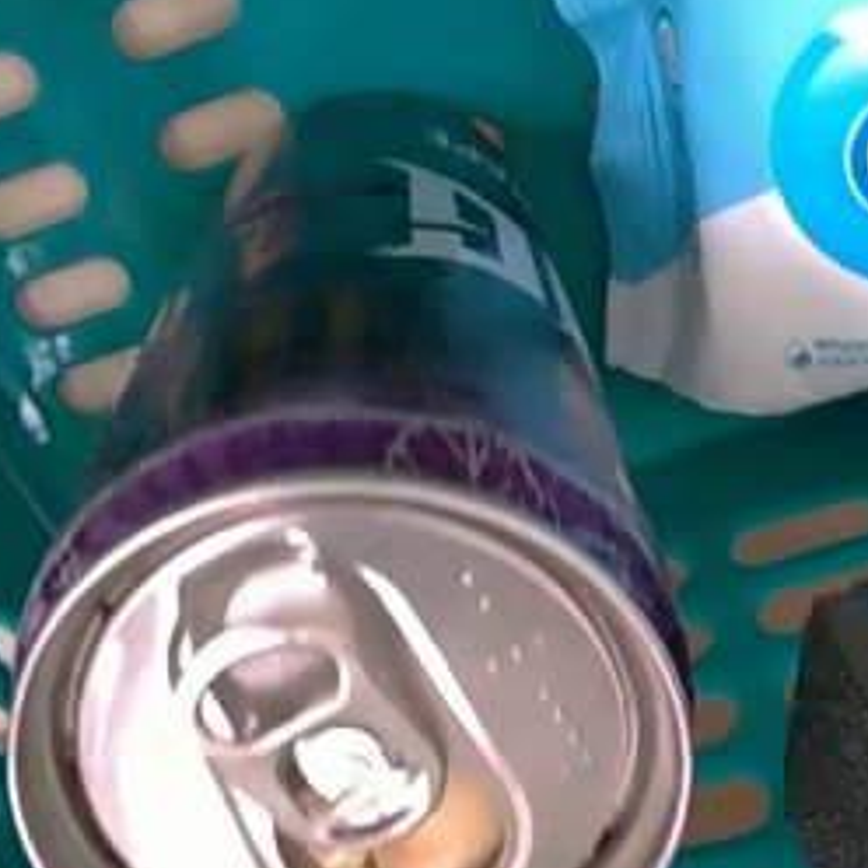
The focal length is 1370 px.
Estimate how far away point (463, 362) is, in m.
0.12
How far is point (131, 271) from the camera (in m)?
0.25
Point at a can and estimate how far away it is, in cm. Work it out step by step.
Pixel: (348, 705)
Edges: (14, 698), (627, 481)
Apparent span = √((627 - 14)² + (698 - 481)²) = 650 px
Physical span ≈ 5.2 cm
Depth = focal length × physical span / apparent span = 1370 × 5.2 / 650 = 11.0 cm
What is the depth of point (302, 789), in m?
0.11
